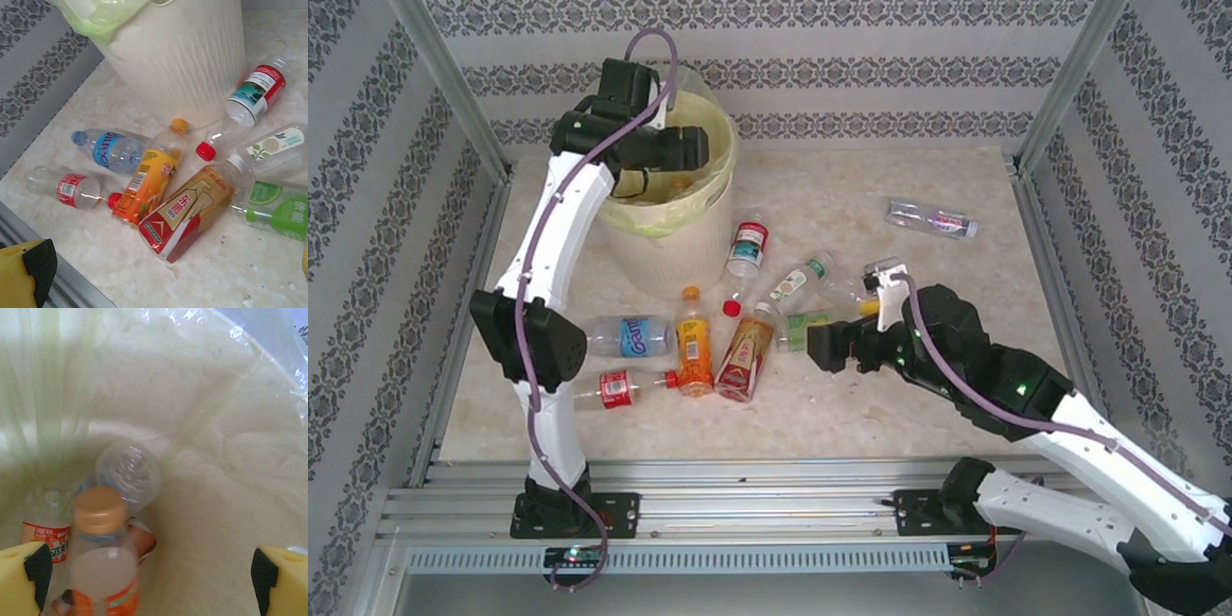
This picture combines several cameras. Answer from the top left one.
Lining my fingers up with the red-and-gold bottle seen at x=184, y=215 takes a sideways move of 0.9 cm right.
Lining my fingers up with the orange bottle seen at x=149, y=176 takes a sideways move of 4.5 cm left.
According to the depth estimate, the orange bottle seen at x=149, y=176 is 40.1 cm from the camera.
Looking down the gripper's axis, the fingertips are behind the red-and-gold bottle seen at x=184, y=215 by 20.2 cm.
